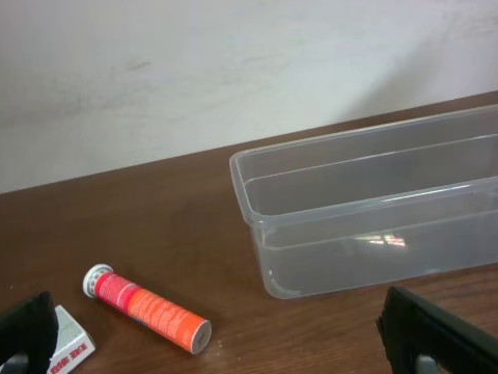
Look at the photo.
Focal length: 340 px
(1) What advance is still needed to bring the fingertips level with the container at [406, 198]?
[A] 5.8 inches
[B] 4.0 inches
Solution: [A] 5.8 inches
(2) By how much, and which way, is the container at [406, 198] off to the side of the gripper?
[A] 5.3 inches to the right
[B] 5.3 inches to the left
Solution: [A] 5.3 inches to the right
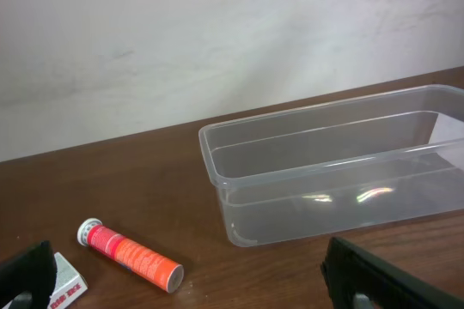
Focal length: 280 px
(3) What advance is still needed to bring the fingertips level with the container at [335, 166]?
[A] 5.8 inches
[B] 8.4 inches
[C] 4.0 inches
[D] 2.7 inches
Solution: [A] 5.8 inches
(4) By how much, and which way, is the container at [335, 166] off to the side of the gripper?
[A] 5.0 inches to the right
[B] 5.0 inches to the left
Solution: [A] 5.0 inches to the right
